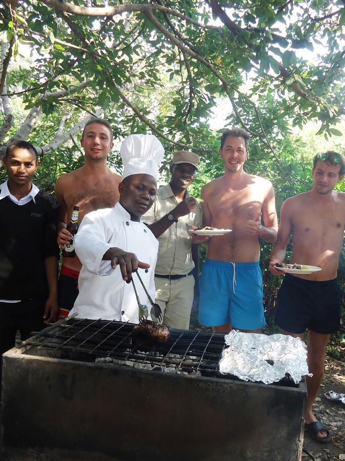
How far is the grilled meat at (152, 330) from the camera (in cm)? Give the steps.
Edges: (135, 326), (169, 337)
Physical size ≈ 22.7 cm
Size in pixels = √((169 − 135)² + (337 − 326)²) = 36 px
Focal length ≈ 350 px
Distance = focal length × physical size / size in pixels = 350 × 22.7 / 36 = 220.7 cm
